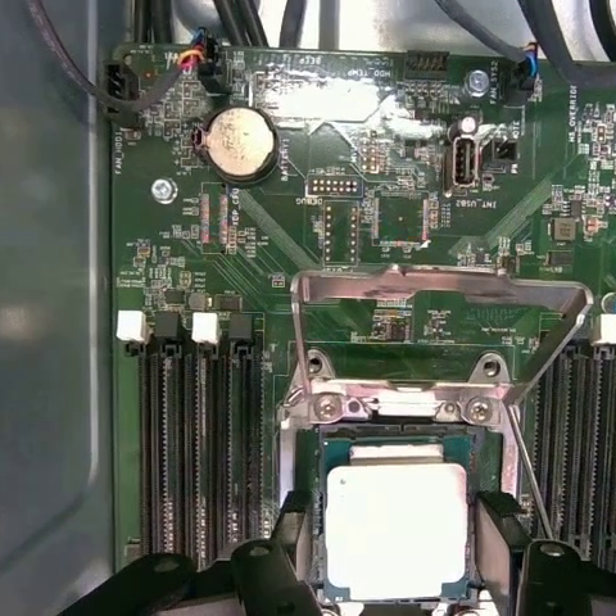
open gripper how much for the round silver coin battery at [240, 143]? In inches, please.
0.9 inches

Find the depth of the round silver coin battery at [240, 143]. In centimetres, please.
14.9 centimetres

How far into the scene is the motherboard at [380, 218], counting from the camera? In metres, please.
0.158 metres

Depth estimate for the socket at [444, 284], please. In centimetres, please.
16.0 centimetres

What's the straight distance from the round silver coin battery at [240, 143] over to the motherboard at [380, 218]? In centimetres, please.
4.7 centimetres

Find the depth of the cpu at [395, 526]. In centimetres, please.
15.3 centimetres

